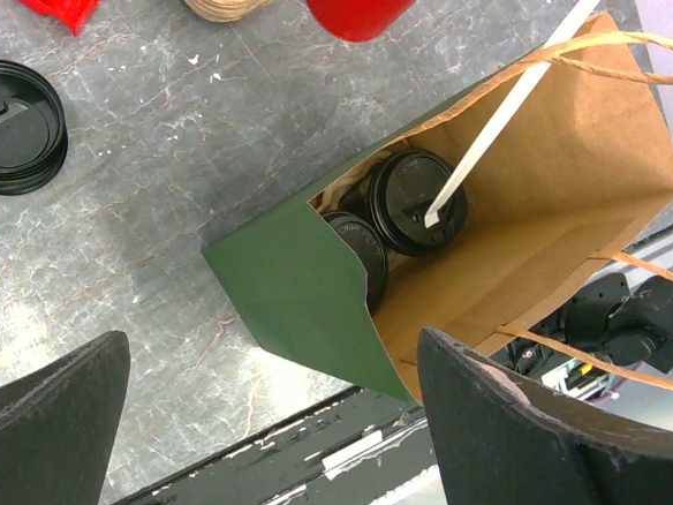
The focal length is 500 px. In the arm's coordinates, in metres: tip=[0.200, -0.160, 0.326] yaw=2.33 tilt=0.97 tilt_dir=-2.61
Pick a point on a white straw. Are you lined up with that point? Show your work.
White straw: at (507, 111)
Where the gripper would land if lowered vertically: (165, 315)
Error right in the picture ~ 0.176 m
Error up in the picture ~ 0.123 m
Picture right, in the arm's axes = (cos(yaw), sin(yaw)) = (cos(2.33), sin(2.33)) = (-0.688, 0.725)
Picture up, in the arm's axes = (-sin(yaw), cos(yaw)) = (-0.725, -0.688)
Move = error right * picture right + error up * picture up = 0.176 * (-0.688, 0.725) + 0.123 * (-0.725, -0.688) = (-0.210, 0.043) m
Goal = tip + move = (0.200, -0.160) + (-0.210, 0.043) = (-0.010, -0.117) m
Distance to move = sqrt((-0.210)**2 + 0.043**2) = 0.214 m
Lined up (within 0.02 m)? 0.214 >= 0.02, so no
